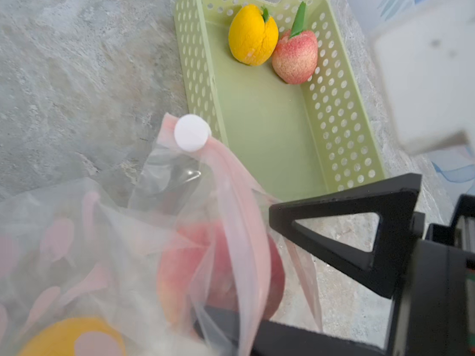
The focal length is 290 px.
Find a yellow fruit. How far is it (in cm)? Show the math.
Pixel: (255, 32)
Endpoints: (230, 27), (277, 43)
Span in pixels = sqrt((277 - 230)**2 + (43 - 27)**2) = 50 px
Real span ~ 6.3 cm
Distance = focal length * real span / span in pixels = 290 * 6.3 / 50 = 36.5 cm
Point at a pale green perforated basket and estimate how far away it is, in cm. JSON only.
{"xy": [297, 132], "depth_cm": 41.4}
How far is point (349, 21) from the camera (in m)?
0.588
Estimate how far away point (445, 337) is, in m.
0.076
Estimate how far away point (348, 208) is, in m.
0.146
